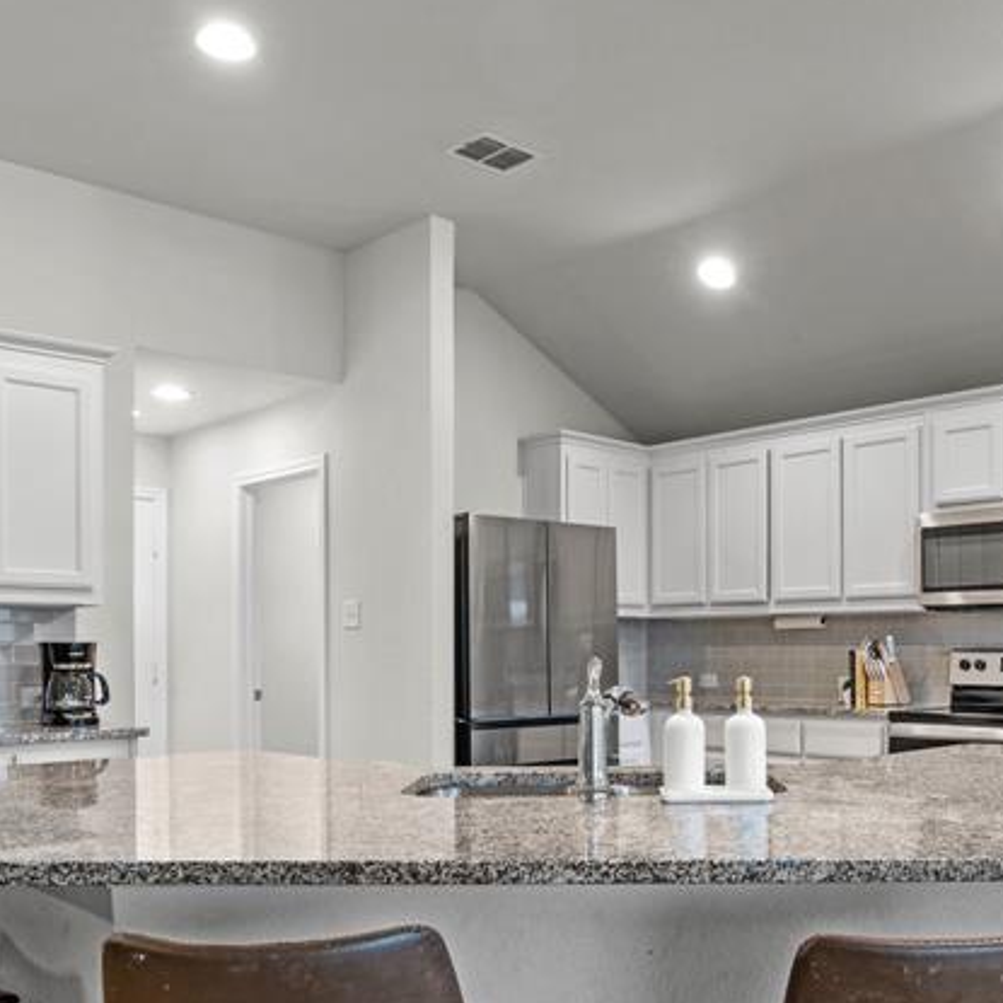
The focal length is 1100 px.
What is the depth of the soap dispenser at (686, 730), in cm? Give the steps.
Edges: (683, 676), (683, 801)
True span ≈ 23.4 cm
Apparent span = 801 − 676 = 125 px
Distance from the camera = focal length × true span / apparent span = 1100 × 23.4 / 125 = 205.9 cm
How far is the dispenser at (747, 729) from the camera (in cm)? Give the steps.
Edges: (740, 676), (749, 799)
True span ≈ 22.1 cm
Apparent span = √((749 − 740)² + (799 − 676)²) = 123 px
Distance from the camera = focal length × true span / apparent span = 1100 × 22.1 / 123 = 197.6 cm
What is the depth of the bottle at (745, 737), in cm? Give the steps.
Edges: (738, 677), (748, 800)
True span ≈ 22.1 cm
Apparent span = √((748 − 738)² + (800 − 677)²) = 123 px
Distance from the camera = focal length × true span / apparent span = 1100 × 22.1 / 123 = 197.6 cm
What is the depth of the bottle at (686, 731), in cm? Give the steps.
Edges: (684, 676), (683, 801)
True span ≈ 23.4 cm
Apparent span = √((684 − 683)² + (801 − 676)²) = 125 px
Distance from the camera = focal length × true span / apparent span = 1100 × 23.4 / 125 = 205.9 cm
